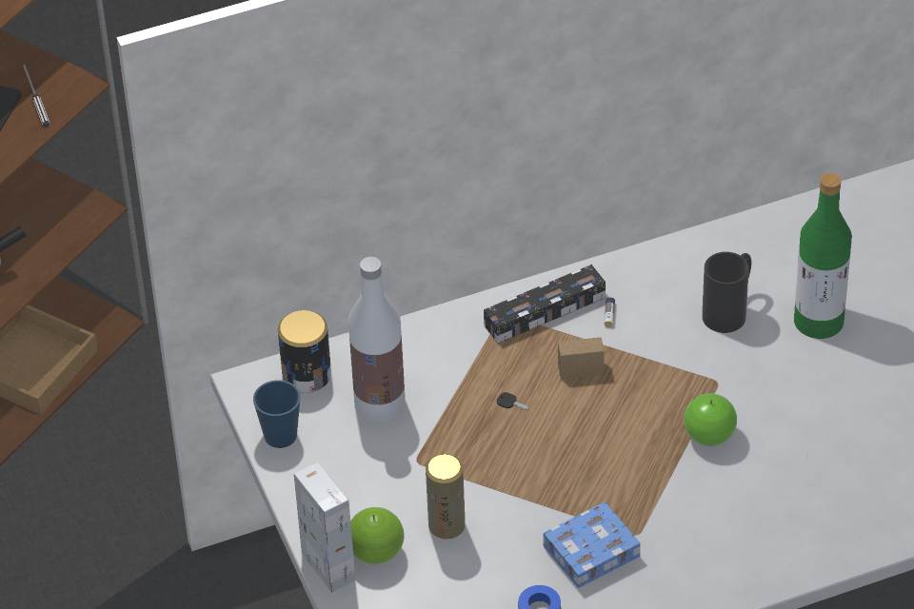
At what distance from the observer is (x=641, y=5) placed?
495.9cm

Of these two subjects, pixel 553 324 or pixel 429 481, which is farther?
pixel 553 324

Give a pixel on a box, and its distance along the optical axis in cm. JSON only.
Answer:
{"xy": [591, 544], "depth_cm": 449.7}

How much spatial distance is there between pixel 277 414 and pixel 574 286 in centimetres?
52.6

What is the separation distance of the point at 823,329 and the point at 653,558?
49.7cm

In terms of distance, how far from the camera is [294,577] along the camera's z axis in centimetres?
543.0

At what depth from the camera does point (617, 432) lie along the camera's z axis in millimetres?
4679

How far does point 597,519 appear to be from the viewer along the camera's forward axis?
4.528m

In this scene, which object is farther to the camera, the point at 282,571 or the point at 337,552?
the point at 282,571

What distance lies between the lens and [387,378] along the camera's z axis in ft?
15.217

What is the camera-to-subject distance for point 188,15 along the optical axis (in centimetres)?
641.7

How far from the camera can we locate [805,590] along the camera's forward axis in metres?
4.471

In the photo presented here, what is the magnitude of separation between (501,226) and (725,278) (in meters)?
0.516

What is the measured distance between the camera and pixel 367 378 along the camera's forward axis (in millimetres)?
4636

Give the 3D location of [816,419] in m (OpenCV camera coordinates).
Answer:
(0.531, 0.169, 4.687)

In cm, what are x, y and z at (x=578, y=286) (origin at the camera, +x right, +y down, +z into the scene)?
(18.5, -2.7, 483.0)

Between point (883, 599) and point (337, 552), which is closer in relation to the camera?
point (337, 552)

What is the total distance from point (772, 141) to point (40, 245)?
50.98 inches
